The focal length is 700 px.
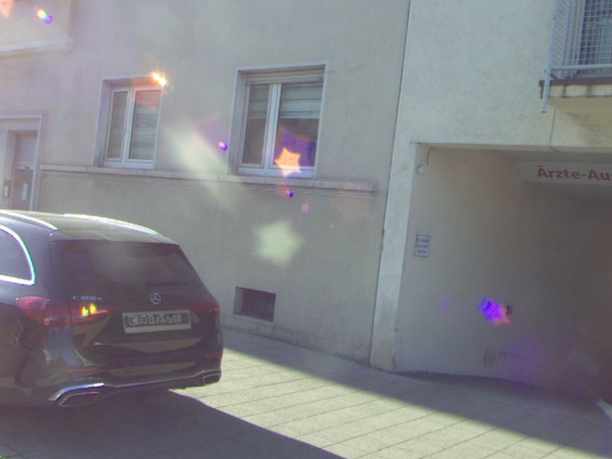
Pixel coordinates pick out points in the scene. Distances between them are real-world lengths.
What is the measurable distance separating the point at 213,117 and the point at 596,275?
7984mm

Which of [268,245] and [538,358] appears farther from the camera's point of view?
[538,358]

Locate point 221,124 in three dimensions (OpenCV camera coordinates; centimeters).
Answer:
(-120, -144, 1020)

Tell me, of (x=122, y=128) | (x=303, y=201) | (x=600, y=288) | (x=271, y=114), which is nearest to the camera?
(x=303, y=201)

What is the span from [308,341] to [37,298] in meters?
4.63

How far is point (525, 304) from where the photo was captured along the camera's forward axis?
10773 mm

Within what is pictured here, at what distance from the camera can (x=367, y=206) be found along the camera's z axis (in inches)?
332

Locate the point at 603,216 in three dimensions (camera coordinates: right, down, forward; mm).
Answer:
(5839, -238, 13284)

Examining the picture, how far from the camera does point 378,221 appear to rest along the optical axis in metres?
8.24

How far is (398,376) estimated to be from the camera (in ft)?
25.6

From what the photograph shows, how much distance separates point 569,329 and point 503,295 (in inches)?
119

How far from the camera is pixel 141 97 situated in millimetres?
11898

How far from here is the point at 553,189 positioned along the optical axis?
10906 millimetres

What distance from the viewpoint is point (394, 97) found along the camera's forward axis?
8.26 meters

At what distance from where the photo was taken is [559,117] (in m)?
6.98

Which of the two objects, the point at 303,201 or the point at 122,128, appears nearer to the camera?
the point at 303,201

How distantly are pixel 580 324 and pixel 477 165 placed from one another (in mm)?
5274

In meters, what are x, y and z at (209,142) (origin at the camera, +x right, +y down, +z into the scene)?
(-1.38, -1.21, 10.33)

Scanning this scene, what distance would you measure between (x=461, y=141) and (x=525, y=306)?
13.5 feet

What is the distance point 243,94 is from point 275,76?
621 mm

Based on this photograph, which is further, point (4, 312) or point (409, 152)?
point (409, 152)

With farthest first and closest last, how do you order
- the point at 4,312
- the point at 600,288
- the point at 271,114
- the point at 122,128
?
the point at 600,288
the point at 122,128
the point at 271,114
the point at 4,312

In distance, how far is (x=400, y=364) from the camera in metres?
8.08
